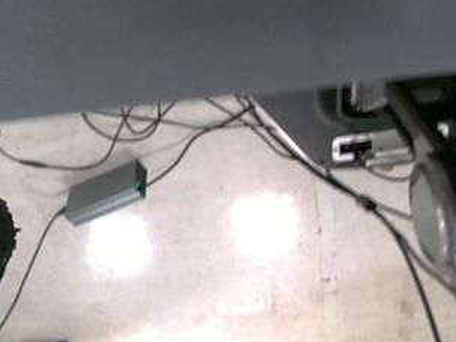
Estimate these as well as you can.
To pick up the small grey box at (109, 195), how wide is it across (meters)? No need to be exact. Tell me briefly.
About 0.1 metres.
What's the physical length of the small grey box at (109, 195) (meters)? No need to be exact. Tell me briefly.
My estimate is 0.2 metres.
